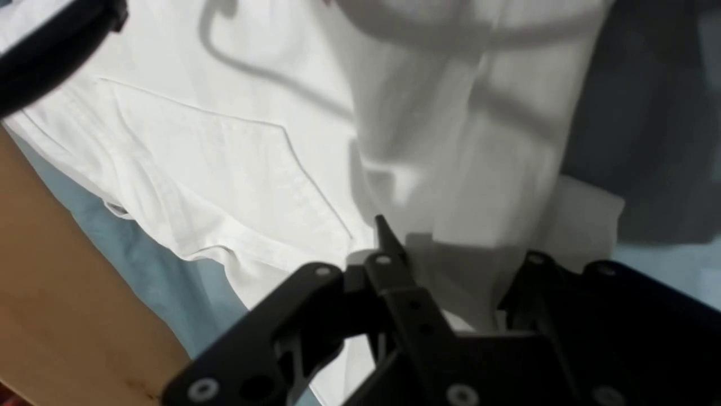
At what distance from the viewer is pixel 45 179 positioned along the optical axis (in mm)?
339

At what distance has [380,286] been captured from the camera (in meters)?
0.11

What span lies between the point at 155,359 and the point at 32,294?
192mm

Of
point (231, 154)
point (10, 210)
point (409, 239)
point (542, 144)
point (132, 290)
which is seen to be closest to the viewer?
point (542, 144)

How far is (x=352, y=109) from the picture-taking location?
159 mm

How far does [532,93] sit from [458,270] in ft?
0.20

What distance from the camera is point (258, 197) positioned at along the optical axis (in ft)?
0.74

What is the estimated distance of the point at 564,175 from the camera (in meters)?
0.15

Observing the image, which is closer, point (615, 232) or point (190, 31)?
point (615, 232)

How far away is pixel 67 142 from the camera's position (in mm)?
271

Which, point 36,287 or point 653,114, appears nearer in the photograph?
point 653,114

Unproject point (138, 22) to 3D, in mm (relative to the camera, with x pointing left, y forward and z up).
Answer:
(99, 182, 80)

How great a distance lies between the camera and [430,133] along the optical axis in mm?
148

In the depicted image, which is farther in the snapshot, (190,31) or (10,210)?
(10,210)

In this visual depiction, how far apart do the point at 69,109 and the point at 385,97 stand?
21.3 centimetres

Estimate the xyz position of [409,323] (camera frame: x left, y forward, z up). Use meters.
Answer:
(-0.010, 0.091, -0.026)

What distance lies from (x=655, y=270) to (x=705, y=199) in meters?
0.04

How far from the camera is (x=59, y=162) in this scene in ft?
0.97

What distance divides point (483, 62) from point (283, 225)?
0.475 ft

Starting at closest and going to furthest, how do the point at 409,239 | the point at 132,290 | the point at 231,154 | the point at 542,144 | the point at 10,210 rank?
the point at 542,144
the point at 409,239
the point at 231,154
the point at 10,210
the point at 132,290

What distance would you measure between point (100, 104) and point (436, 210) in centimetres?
20.8

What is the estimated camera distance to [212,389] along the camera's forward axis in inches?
3.10

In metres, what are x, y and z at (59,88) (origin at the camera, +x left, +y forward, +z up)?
(0.176, 0.241, 0.067)
